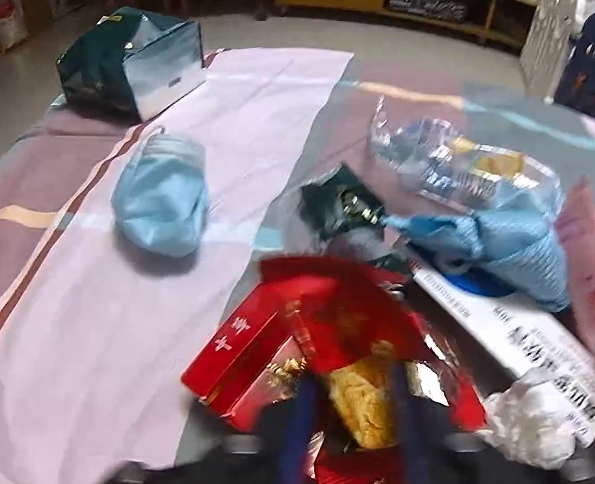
The camera sees the spot at pixel (575, 107) at a depth of 106.5 centimetres.
The depth of the plaid tablecloth @ (53, 345) is 17.1 centimetres.
In this image, the depth of the spot at pixel (496, 96) is roughly 34.0 centimetres.
From the viewpoint of this photo, the red box @ (249, 351) is 14.2 centimetres away.
The real-world distance between the spot at pixel (496, 96) and the plaid tablecloth @ (53, 345) is approximately 43.6 centimetres.
In camera coordinates, the red-and-gold foil wrapper @ (360, 370) has a depth of 10.1 centimetres.
Of the spot at pixel (170, 280) and the spot at pixel (114, 371), the more remote from the camera is the spot at pixel (170, 280).
